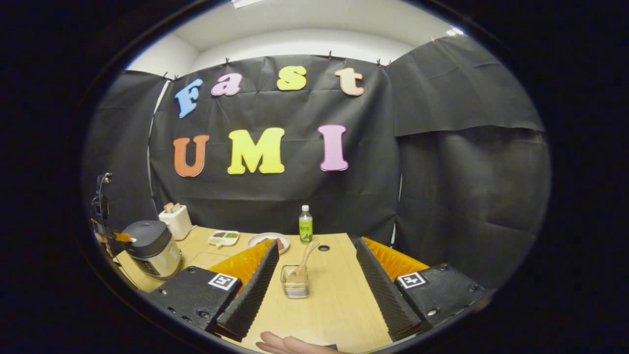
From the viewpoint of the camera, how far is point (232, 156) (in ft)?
2.90

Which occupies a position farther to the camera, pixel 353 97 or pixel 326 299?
pixel 353 97

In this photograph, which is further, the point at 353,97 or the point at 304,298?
the point at 353,97

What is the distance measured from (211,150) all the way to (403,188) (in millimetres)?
1314

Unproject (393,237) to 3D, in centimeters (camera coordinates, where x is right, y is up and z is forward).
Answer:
(60.3, -49.3, 102.3)

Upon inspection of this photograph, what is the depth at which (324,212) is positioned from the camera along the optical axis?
1.01 metres

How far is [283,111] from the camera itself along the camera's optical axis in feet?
3.04

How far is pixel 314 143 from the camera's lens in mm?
966

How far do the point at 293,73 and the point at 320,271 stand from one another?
133.7 centimetres

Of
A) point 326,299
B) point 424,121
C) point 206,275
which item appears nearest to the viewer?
point 206,275

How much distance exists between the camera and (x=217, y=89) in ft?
2.61

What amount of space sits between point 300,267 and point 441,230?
76.7cm

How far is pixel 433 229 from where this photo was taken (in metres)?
0.68

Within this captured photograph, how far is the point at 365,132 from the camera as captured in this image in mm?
980

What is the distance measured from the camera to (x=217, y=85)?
31.05 inches

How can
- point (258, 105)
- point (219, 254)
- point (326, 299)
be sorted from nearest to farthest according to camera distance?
1. point (326, 299)
2. point (219, 254)
3. point (258, 105)

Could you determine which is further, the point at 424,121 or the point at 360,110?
the point at 360,110

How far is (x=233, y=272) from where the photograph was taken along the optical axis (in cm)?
8.1

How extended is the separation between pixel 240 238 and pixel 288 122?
2.734 feet

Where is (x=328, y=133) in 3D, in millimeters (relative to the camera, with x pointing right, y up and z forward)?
(88, 329, 957)

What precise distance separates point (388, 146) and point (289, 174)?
69.1 centimetres

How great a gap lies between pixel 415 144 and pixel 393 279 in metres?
1.02

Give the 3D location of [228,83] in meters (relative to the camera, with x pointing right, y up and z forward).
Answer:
(-0.624, 0.789, 0.808)
